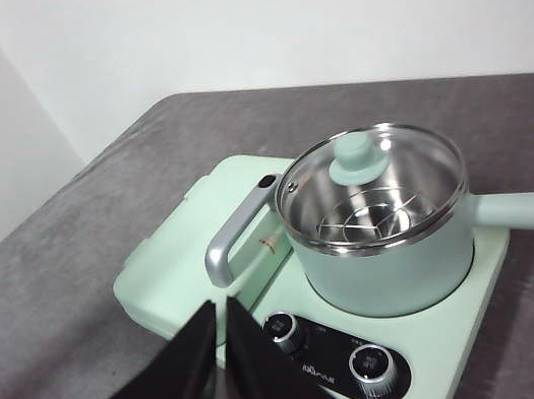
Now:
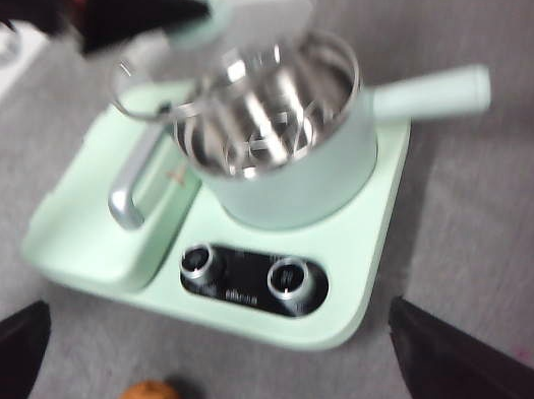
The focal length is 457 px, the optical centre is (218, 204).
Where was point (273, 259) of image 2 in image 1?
[355, 341]
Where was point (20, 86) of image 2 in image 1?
[128, 140]
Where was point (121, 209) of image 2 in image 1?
[215, 264]
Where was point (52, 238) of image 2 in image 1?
[143, 280]
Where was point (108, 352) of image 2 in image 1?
out of view
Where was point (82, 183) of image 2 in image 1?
[178, 235]
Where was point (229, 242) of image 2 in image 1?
[311, 315]
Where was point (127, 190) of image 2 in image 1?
[225, 247]
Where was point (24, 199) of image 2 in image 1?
[115, 240]
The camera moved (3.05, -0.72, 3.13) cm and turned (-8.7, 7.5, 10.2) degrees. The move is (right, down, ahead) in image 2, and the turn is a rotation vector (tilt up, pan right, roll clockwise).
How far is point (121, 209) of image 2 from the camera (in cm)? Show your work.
Same point in image 1: (215, 264)
Lens distortion: small
With the camera's turn undone = (215, 264) rotated by (8.7, -7.5, -10.2) degrees = (160, 200)
Disparity in x = 160 - 121 = 39 px
Pixels from centre = 160 - 218 = -58 px
Depth = (focal length * move right - pixels from centre * move ahead) / disparity = (457 * 3.05 - (-58) * 3.13) / 39 = (1393.85 - (-181.54)) / 39 = 1575.39 / 39 = 40.4 cm
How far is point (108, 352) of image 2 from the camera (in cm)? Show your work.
Same point in image 1: out of view, so can't triangulate
Estimated depth ≈ 46.8 cm
